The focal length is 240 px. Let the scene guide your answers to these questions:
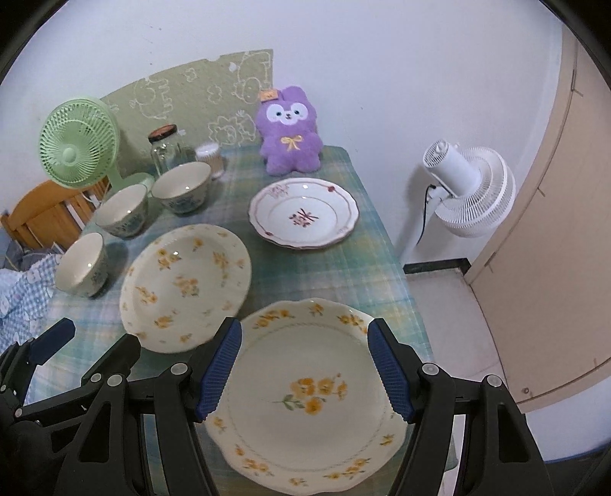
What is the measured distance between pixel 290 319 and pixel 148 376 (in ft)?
0.67

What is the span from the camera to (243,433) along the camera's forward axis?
0.587 ft

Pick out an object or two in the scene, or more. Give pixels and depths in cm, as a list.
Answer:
- white floor fan (469,190): 49.1 cm
- red-flower plate (304,213): 40.0 cm
- large round yellow-flower plate (186,286): 30.7 cm
- scalloped yellow-flower plate (305,397): 21.6 cm

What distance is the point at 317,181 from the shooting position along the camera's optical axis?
0.42m

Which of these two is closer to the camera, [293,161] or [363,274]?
[363,274]

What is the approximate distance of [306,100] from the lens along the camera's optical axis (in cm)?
45.0

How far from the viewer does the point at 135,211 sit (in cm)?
33.5

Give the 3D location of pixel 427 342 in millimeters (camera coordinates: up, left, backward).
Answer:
(-104, -158, -259)

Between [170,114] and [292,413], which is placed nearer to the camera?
[292,413]

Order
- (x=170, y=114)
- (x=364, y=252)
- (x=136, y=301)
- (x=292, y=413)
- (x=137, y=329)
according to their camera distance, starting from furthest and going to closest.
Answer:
(x=170, y=114) > (x=364, y=252) > (x=136, y=301) > (x=137, y=329) > (x=292, y=413)

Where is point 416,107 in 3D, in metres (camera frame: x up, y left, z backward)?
(0.436, -0.321, -0.505)

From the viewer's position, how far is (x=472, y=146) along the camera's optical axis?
593 mm

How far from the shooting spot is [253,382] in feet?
0.72

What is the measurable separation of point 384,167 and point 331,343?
61.1cm

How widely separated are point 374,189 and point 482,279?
87.3 centimetres

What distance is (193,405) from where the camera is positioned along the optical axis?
0.06m

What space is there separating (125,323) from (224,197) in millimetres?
304

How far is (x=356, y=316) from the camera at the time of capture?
252 mm
